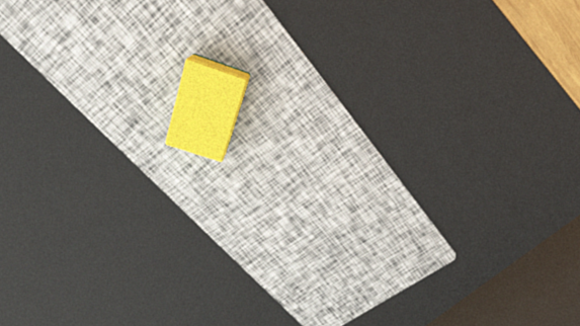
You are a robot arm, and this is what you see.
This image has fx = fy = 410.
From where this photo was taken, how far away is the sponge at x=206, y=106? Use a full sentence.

In this image, the depth of the sponge at x=206, y=106 is roughly 38.8 cm.

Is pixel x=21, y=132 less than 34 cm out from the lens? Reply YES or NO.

NO.

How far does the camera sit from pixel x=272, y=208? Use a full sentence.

From the lens, pixel x=272, y=208 is about 46.4 cm away.

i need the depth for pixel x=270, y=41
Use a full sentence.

Pixel x=270, y=41 sits 38.9 cm from the camera.

